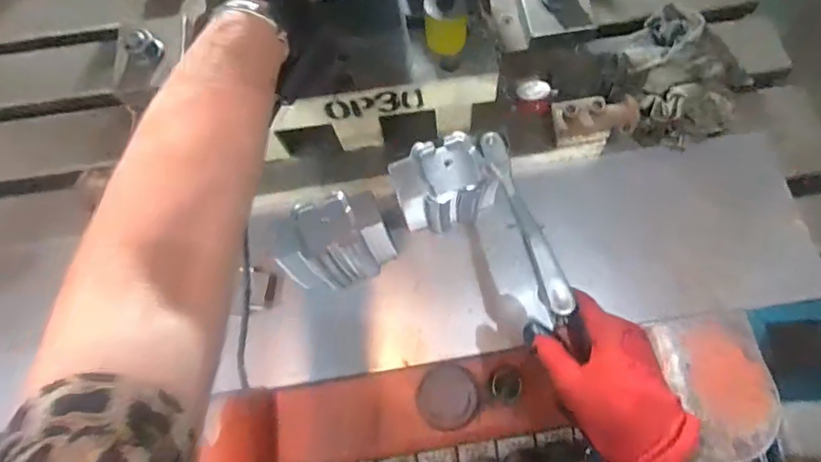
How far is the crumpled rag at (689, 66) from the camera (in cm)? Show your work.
Edges: (673, 4), (673, 146)
Real span ~ 17.2 cm
Span in the image = 146 - 4 = 142 px
Focal length ~ 500 px
Distance from the camera = focal length * real span / span in the image = 500 * 17.2 / 142 = 60.6 cm
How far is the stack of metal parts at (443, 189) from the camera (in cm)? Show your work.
Edges: (396, 201), (489, 165)
Real span ~ 10.2 cm
Span in the image = sqrt((489 - 396)**2 + (201 - 165)**2) = 100 px
Distance from the camera = focal length * real span / span in the image = 500 * 10.2 / 100 = 51.0 cm
